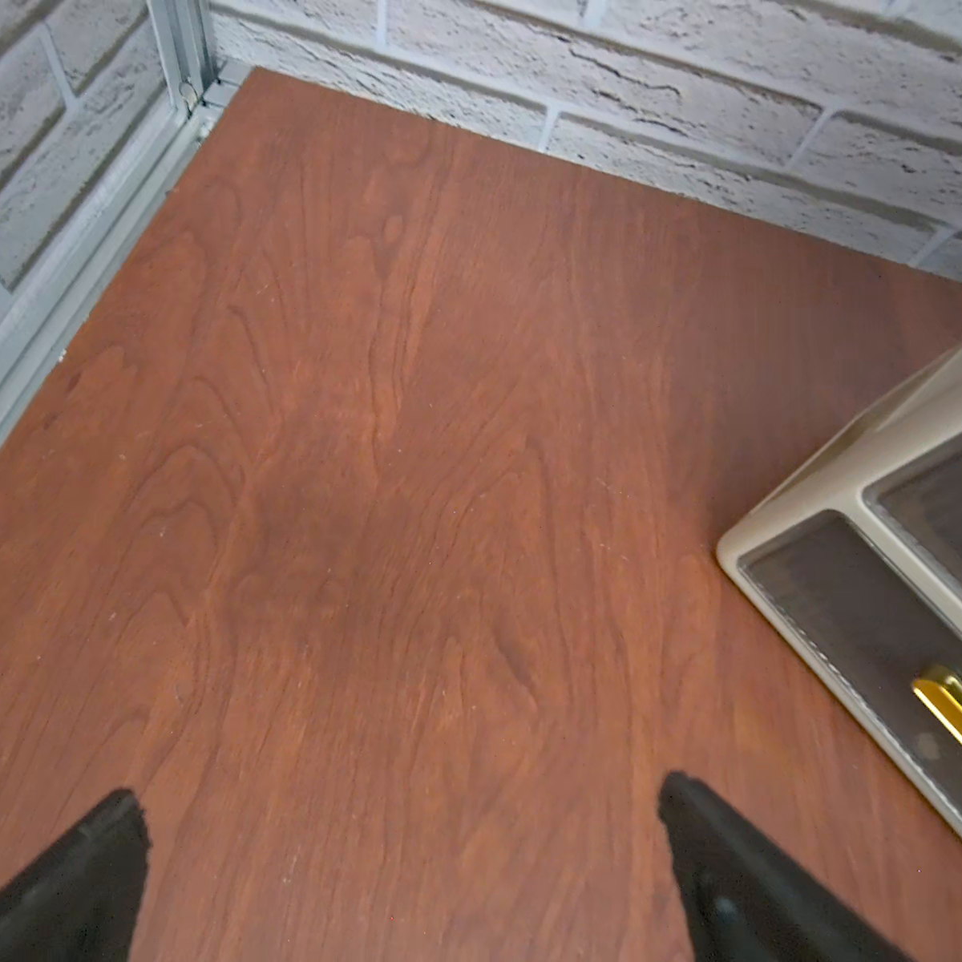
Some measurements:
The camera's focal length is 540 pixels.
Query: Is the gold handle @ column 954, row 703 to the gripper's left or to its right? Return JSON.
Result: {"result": "right"}
